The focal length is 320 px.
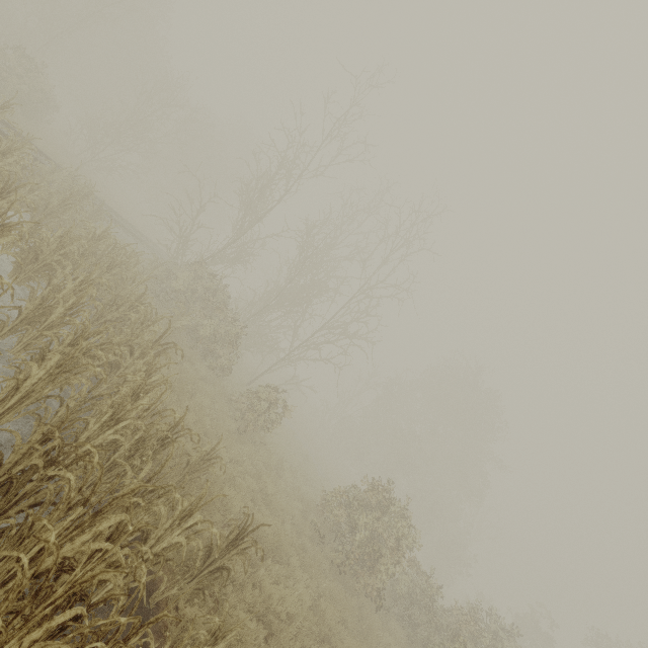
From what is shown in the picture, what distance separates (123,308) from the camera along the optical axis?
8000mm

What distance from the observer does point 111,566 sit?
330 cm

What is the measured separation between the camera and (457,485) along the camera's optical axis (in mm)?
32500

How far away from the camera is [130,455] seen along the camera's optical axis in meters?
4.73

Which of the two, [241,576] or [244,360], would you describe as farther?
[244,360]

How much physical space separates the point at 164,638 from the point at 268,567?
332 centimetres

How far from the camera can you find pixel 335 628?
786 centimetres

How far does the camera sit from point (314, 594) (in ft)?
28.3

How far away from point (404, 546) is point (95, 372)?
11928mm

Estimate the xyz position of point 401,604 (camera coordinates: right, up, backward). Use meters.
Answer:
(3.12, -11.31, -13.05)

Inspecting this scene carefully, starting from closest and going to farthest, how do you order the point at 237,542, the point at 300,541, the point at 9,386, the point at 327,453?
the point at 9,386 < the point at 237,542 < the point at 300,541 < the point at 327,453

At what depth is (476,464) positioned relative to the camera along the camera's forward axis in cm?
3356

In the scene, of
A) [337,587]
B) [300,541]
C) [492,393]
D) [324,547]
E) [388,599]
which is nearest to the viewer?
[337,587]

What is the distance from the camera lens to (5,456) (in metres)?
4.37

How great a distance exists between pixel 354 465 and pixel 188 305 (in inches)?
999

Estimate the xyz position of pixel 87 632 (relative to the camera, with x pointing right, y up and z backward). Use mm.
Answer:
(-1790, -2334, -2453)

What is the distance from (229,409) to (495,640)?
13.0 m

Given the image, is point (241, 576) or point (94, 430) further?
point (241, 576)

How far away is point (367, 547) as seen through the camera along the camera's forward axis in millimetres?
11141

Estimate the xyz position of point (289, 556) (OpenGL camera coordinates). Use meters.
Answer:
(-0.93, -6.17, -8.60)

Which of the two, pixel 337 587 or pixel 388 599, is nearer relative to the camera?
pixel 337 587

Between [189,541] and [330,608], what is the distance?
5.84m

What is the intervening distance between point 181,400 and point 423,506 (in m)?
28.0
